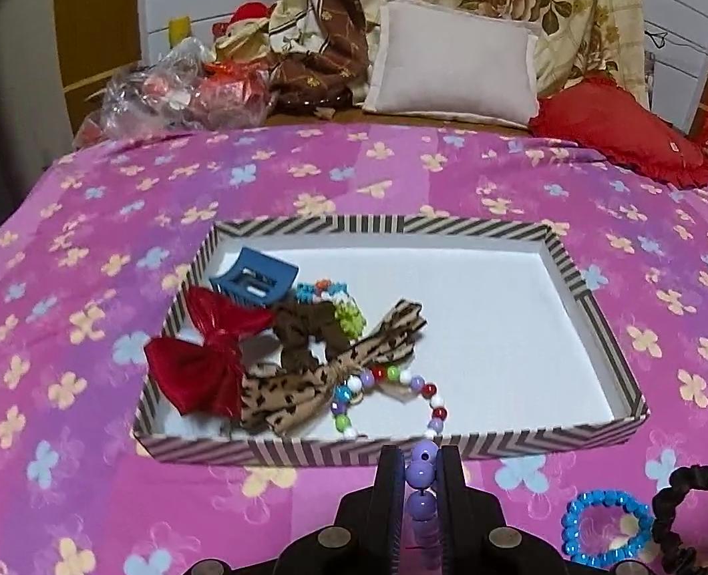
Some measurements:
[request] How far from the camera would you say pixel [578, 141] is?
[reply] It's 69 cm away.
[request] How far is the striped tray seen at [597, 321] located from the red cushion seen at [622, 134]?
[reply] My estimate is 62 cm.
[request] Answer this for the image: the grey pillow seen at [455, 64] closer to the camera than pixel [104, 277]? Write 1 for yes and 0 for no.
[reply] 0
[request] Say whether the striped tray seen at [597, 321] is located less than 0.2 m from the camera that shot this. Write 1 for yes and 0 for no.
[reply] 0
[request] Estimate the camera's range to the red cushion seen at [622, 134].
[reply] About 66 cm from the camera.
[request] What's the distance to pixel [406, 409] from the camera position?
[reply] It's about 26 cm away.
